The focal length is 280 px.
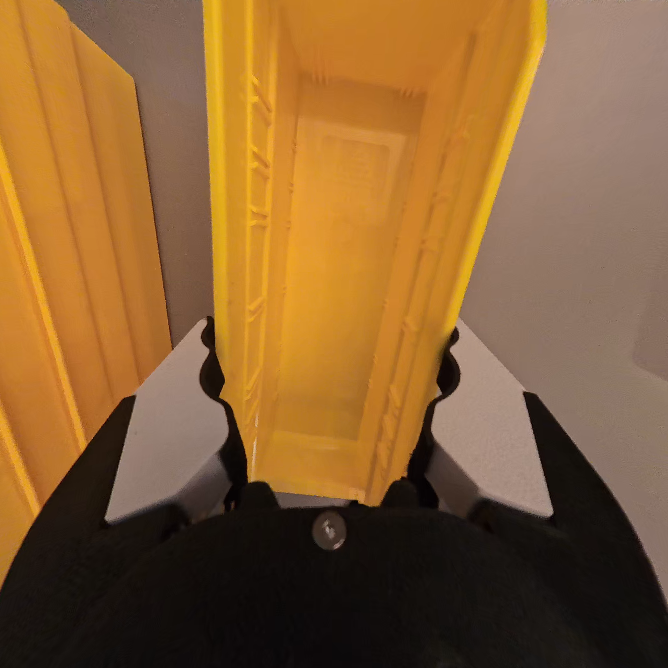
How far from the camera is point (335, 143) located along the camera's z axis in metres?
0.173

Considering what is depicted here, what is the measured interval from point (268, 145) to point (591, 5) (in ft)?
0.653

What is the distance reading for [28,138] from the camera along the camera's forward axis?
4.40 inches

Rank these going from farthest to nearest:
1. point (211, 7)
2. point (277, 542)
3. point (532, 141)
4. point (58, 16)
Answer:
point (532, 141) → point (58, 16) → point (211, 7) → point (277, 542)

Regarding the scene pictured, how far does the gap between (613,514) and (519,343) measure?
194 millimetres

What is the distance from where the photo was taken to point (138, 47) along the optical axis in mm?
171

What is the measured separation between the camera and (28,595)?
46mm

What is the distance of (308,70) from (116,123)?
0.113m

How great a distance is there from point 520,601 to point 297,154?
0.209m

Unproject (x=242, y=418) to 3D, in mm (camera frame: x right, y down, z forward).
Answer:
(-50, 46, 152)

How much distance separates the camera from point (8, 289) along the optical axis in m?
0.107

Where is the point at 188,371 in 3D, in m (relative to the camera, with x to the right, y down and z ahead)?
(-0.048, 0.012, 0.092)

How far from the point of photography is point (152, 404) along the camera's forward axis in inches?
3.17

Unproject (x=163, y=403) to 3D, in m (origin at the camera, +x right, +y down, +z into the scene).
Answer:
(-0.049, 0.020, 0.081)

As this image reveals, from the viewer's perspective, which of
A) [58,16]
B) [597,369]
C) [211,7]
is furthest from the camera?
[597,369]

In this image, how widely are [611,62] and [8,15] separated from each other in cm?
29.2

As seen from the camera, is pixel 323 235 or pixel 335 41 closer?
pixel 335 41

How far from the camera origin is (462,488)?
0.063 meters

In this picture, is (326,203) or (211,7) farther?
(326,203)

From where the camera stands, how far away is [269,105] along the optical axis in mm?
130

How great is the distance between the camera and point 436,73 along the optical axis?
0.477 ft

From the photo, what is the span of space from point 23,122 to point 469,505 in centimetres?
19.9

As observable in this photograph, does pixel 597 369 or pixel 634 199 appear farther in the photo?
pixel 597 369
